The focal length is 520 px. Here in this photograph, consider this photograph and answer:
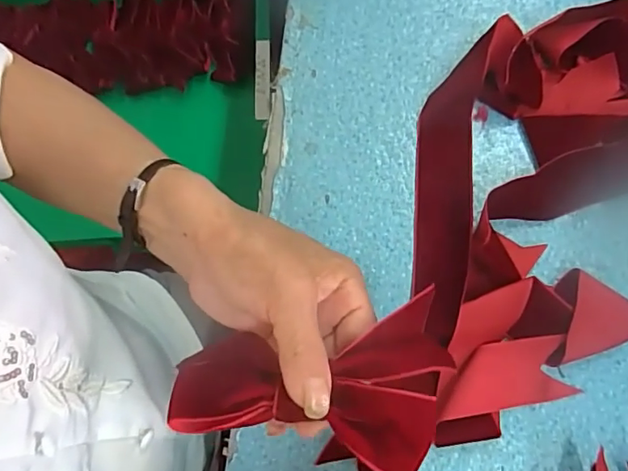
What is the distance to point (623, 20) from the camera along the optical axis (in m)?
0.359

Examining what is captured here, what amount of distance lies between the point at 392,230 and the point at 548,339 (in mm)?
120

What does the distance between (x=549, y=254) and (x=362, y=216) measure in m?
0.126

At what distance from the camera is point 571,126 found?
342 mm

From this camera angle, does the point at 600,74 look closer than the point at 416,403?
No

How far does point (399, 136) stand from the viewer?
1.209ft

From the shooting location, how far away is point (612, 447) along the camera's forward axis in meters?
0.290

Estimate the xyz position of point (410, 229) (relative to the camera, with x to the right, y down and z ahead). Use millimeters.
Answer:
(66, -4, 345)

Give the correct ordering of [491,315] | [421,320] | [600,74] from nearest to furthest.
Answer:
[421,320] < [491,315] < [600,74]

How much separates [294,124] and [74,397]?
220 millimetres

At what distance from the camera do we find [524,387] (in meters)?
0.303

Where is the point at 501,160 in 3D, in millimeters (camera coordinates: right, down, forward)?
(132, -52, 359)

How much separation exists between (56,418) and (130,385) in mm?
60

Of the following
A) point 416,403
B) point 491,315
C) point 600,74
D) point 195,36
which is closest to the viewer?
point 416,403

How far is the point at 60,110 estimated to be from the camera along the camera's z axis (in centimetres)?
31.5

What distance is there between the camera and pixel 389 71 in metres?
0.388

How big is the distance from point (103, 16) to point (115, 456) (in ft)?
2.038

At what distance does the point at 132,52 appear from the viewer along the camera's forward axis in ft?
2.147

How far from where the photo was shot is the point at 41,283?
242 millimetres

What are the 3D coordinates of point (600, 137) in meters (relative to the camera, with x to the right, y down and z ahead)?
(0.190, -0.064, 0.334)

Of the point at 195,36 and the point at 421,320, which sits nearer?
the point at 421,320

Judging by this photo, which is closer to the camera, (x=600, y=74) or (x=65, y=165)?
(x=65, y=165)

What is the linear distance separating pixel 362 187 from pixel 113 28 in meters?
0.482
